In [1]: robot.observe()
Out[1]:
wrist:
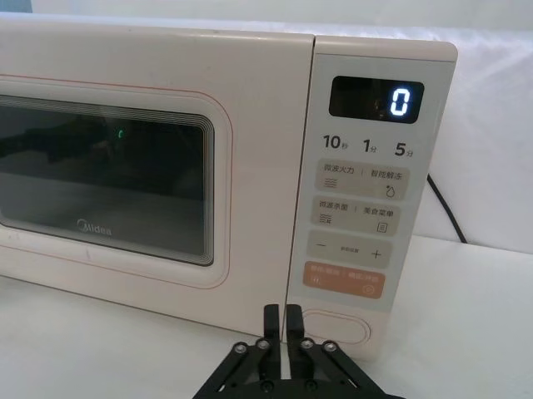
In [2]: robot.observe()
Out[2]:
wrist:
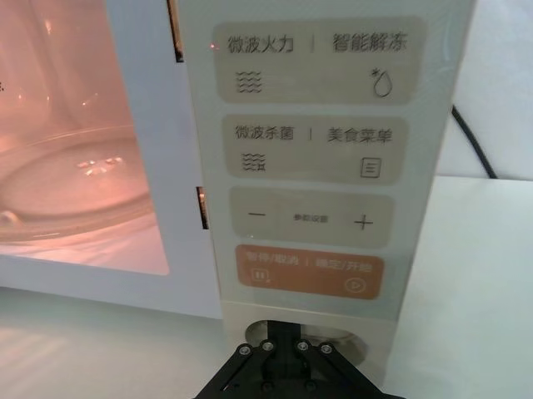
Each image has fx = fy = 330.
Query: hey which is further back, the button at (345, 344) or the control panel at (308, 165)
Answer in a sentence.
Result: Seen from the camera, of the button at (345, 344) and the control panel at (308, 165) the further one is the button.
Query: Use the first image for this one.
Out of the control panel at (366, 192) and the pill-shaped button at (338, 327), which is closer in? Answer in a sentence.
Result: Comparing how far the control panel at (366, 192) and the pill-shaped button at (338, 327) are from the camera, the nearer is the control panel.
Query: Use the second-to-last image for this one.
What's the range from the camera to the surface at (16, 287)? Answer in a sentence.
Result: The surface at (16, 287) lies at roughly 34.5 centimeters from the camera.
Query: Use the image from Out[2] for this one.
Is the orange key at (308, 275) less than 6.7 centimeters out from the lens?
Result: No.
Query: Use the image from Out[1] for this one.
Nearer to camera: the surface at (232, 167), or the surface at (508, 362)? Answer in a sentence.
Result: Between the surface at (232, 167) and the surface at (508, 362), the one closer to the camera is the surface at (232, 167).
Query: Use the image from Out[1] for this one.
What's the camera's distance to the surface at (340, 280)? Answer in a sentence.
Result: Looking through the camera, the surface at (340, 280) is about 24.8 centimeters away.
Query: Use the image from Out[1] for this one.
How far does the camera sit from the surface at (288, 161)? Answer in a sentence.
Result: The estimated depth of the surface at (288, 161) from the camera is 22.5 centimeters.
